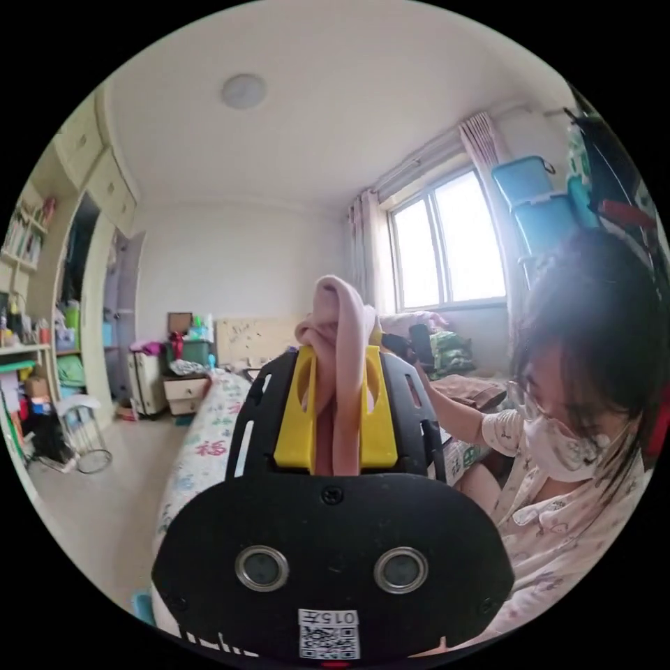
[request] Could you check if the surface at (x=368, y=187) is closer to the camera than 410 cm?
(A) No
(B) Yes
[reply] B
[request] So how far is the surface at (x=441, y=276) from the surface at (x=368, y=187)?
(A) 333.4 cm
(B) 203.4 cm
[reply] B
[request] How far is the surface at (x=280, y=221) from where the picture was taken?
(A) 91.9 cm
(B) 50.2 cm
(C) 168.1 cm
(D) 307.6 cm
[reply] D
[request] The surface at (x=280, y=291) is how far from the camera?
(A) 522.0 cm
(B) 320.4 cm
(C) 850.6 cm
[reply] B
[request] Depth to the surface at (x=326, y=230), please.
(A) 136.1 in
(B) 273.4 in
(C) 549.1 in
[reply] A
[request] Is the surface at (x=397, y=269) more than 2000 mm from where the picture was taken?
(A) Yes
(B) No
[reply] A
